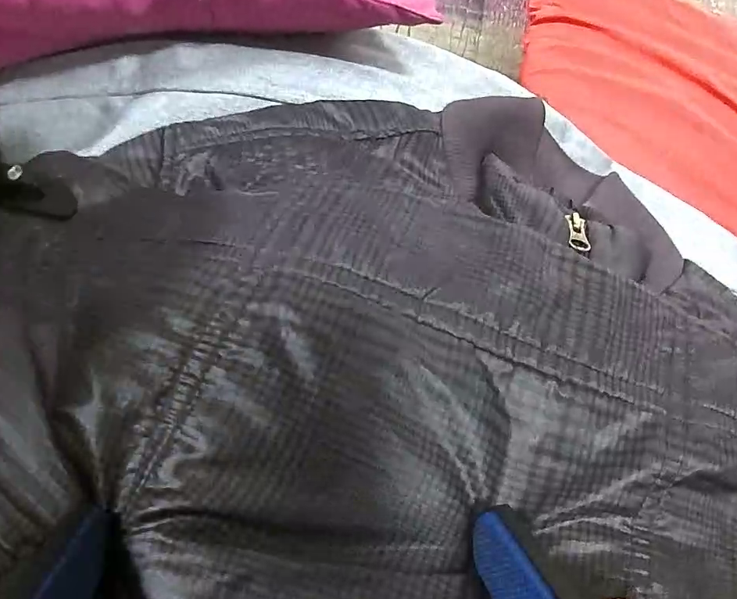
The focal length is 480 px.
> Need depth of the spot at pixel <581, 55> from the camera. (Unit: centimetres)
The camera is 45.8 centimetres from the spot at pixel <581, 55>.
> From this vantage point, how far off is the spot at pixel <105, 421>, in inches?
Maybe 4.3 inches.
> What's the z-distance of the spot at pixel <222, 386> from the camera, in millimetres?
122 millimetres, roughly.
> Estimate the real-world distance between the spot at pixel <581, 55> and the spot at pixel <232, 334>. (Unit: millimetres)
524 millimetres
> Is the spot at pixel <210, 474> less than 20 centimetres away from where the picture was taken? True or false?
True
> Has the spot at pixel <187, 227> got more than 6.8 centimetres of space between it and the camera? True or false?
True
